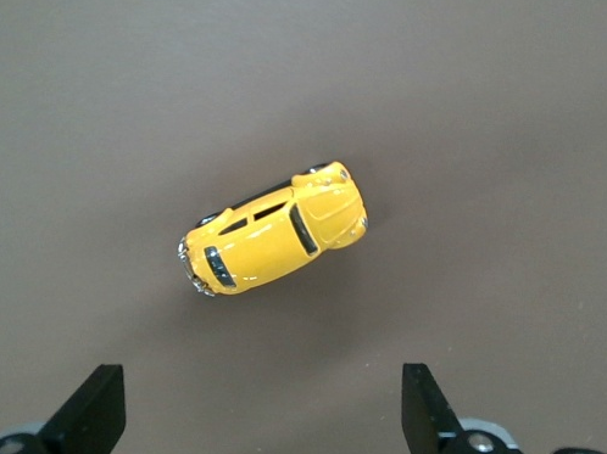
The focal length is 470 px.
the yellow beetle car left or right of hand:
Left
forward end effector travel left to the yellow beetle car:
0.090 meters
